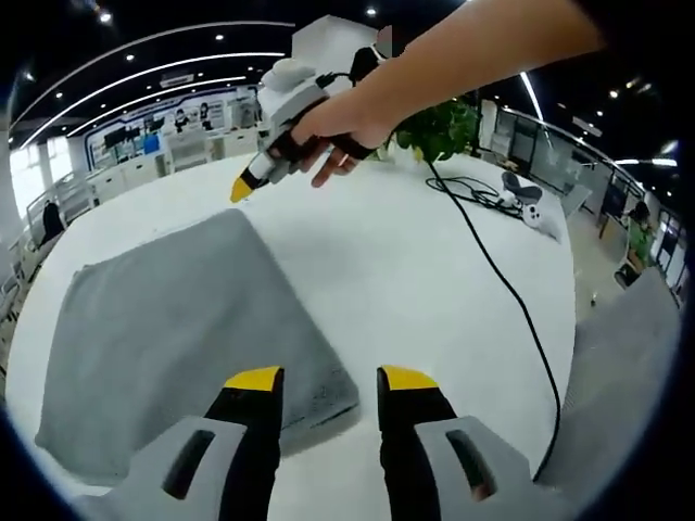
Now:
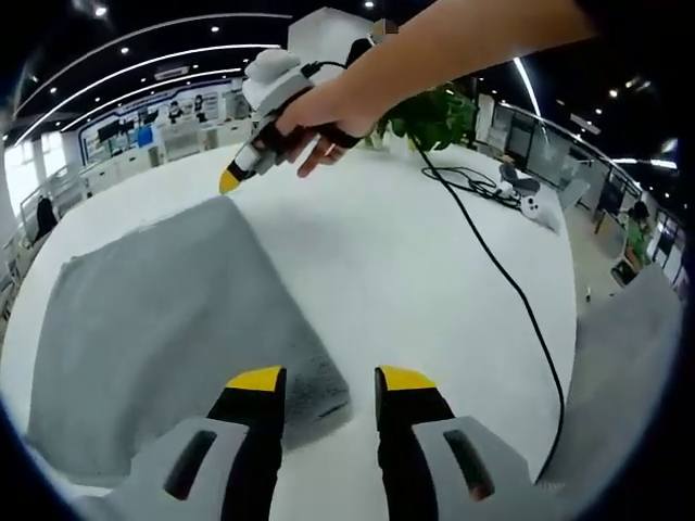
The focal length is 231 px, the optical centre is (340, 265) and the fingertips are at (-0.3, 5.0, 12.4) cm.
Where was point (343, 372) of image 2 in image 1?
[353, 376]
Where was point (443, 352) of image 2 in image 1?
[447, 358]
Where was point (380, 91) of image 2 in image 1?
[394, 103]
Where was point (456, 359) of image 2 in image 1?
[459, 365]
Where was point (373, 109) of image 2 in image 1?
[386, 120]
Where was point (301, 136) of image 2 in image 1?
[315, 146]
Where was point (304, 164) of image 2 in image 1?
[318, 174]
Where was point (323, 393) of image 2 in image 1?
[332, 396]
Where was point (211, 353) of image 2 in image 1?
[226, 360]
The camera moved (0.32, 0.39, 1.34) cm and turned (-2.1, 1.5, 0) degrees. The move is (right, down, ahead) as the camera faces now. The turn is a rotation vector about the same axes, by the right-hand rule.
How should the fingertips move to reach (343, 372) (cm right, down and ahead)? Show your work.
In image 1: (353, 376)
Lens distortion: small
Without the rotation = (353, 376) rotated by (2.1, -1.5, 0) degrees = (347, 366)
Shift in y = 366 - 372 = -6 px, too small to triangulate
Depth ~ 15.0 cm
Right of the camera ~ 0.2 cm
Down from the camera ~ 7.5 cm
From the fingertips = (right, down, depth) - fingertips = (0.2, 7.5, 15.0) - (-0.3, 5.0, 12.4) = (0.5, 2.5, 2.6) cm
Between the fingers? no
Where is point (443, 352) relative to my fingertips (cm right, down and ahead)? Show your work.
In image 1: (447, 358)
Lens distortion: too large to triangulate
Depth ~ 16.5 cm
Right of the camera ~ 8.5 cm
Down from the camera ~ 7.1 cm
From the fingertips = (right, down, depth) - fingertips = (8.5, 7.1, 16.5) - (-0.3, 5.0, 12.4) = (8.8, 2.1, 4.1) cm
Between the fingers? no
